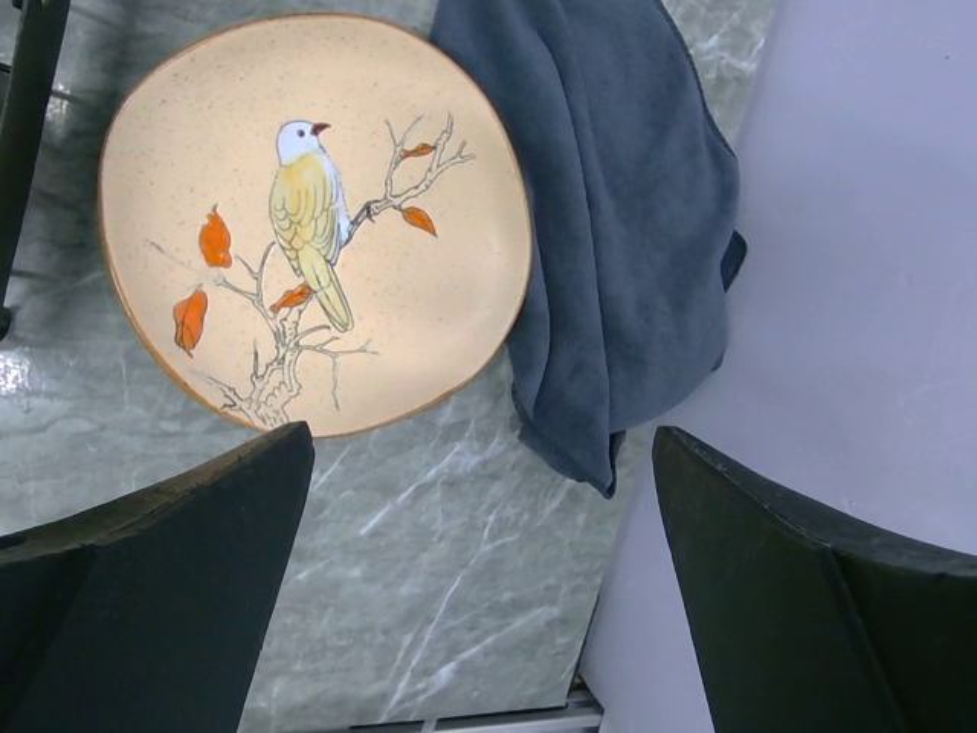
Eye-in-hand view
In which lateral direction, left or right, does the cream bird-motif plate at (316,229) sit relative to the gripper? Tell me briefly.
Left, I think.
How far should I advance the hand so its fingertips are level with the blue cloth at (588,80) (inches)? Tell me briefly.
Still 10.3 inches.
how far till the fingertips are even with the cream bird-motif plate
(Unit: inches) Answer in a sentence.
The cream bird-motif plate is 6.4 inches ahead.
